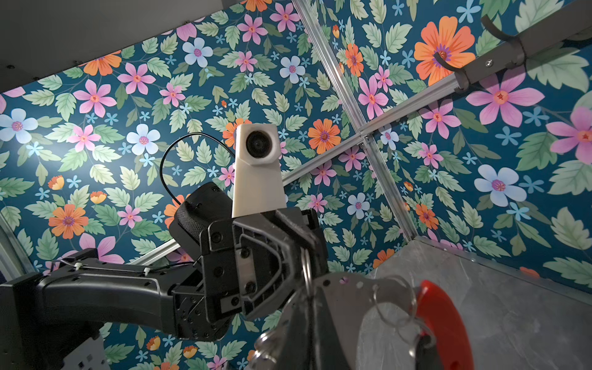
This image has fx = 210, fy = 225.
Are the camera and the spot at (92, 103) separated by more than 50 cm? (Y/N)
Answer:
Y
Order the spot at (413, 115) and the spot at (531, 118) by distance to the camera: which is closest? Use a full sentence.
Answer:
Depth-wise, of the spot at (413, 115) and the spot at (531, 118), the nearer is the spot at (531, 118).
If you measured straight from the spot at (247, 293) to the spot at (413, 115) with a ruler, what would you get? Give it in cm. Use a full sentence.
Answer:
The spot at (413, 115) lies at a distance from the spot at (247, 293) of about 53.1 cm.
